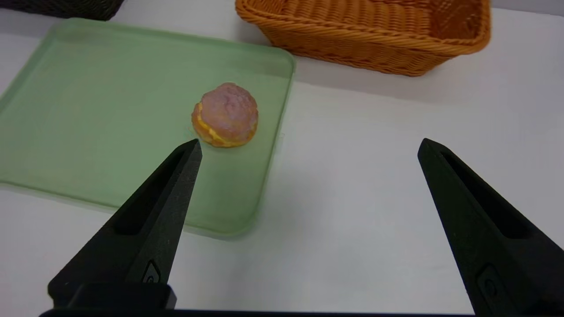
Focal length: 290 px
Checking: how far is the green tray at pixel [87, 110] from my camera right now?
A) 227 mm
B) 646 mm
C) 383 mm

C)

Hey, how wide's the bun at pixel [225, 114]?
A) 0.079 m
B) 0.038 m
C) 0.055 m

A)

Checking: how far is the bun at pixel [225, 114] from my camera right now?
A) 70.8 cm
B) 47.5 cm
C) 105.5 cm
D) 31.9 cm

D)

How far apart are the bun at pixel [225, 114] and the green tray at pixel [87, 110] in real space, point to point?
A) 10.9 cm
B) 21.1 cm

B)

